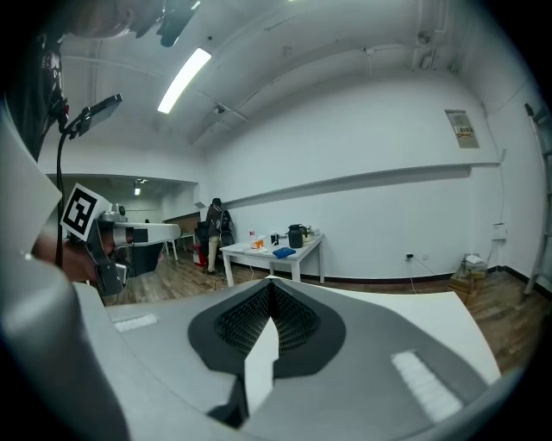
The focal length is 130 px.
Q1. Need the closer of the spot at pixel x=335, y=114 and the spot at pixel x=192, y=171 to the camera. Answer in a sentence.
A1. Between the spot at pixel x=192, y=171 and the spot at pixel x=335, y=114, the nearer to the camera turns out to be the spot at pixel x=335, y=114.

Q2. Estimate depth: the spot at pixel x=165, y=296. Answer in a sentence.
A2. In this image, the depth of the spot at pixel x=165, y=296 is roughly 1.47 m.

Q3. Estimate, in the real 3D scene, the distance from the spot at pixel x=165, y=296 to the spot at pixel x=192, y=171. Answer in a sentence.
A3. The vector from the spot at pixel x=165, y=296 to the spot at pixel x=192, y=171 has a length of 2.64 m.

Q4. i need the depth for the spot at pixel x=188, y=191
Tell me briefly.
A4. The depth of the spot at pixel x=188, y=191 is 3.18 m.

